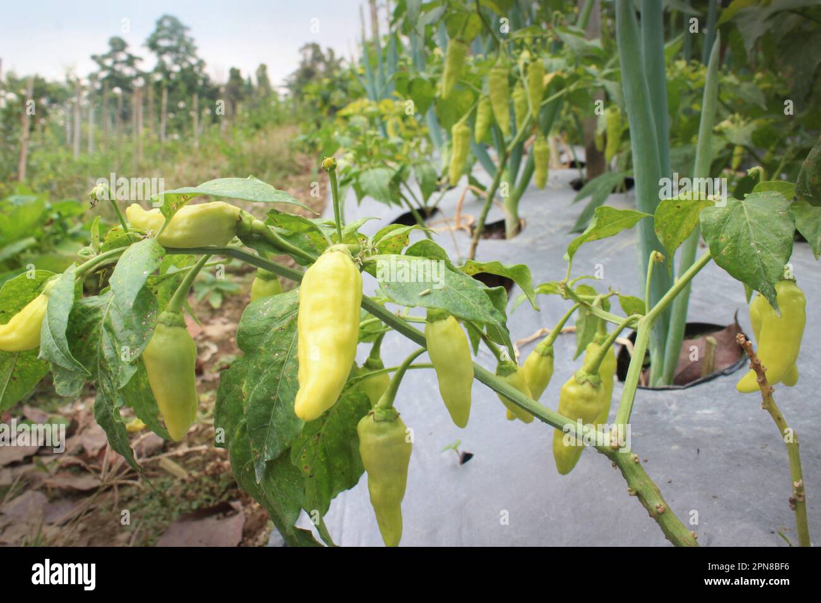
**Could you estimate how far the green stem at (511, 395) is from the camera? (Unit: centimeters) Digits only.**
41.1

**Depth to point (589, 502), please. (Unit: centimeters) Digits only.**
56.4

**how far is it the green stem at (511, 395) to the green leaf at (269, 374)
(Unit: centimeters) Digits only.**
11.7

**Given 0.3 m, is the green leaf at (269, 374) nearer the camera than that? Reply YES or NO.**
NO

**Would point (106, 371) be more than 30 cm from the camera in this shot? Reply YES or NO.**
YES

